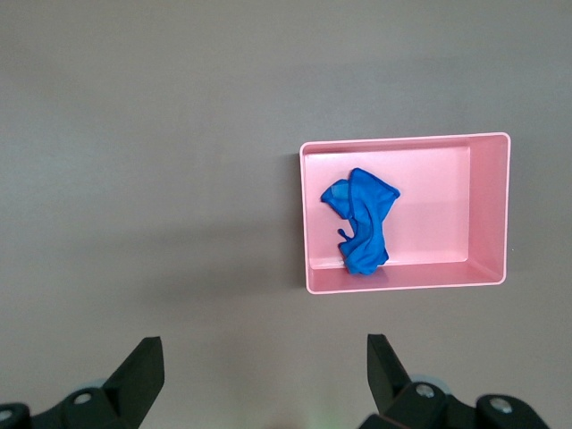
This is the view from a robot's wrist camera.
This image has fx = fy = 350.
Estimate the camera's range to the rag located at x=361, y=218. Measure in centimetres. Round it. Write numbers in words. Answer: Sixty-one centimetres
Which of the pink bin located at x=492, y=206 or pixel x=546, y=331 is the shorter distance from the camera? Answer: The pink bin located at x=492, y=206
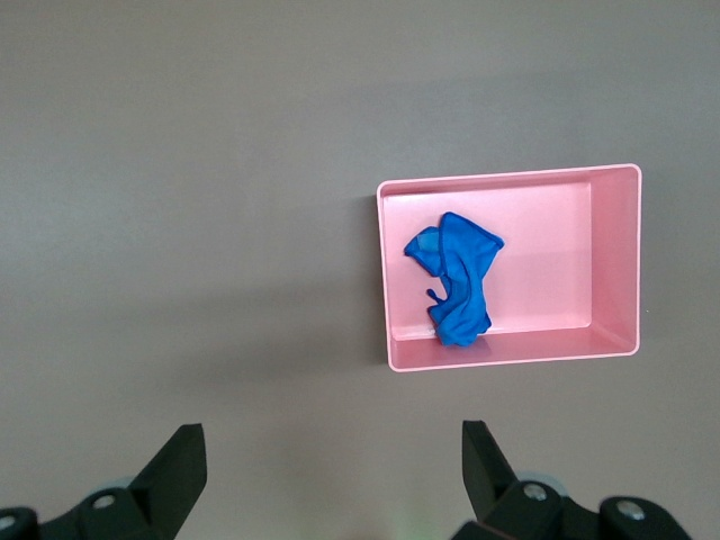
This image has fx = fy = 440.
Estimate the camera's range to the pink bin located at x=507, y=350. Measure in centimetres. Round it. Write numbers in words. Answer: Fifty-nine centimetres
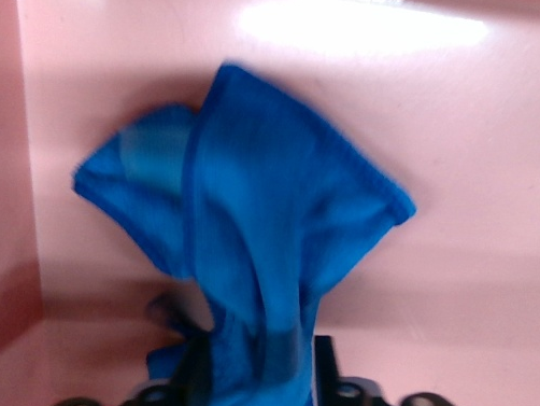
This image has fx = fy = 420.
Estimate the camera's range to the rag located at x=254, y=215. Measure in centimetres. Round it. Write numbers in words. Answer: Fifteen centimetres
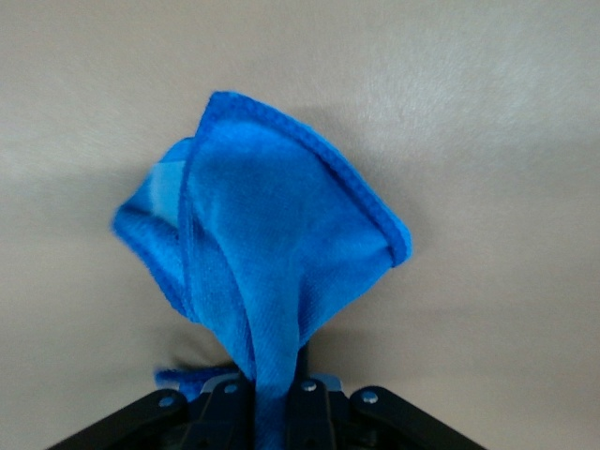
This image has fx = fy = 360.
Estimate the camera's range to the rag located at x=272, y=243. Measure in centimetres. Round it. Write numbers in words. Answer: Fourteen centimetres
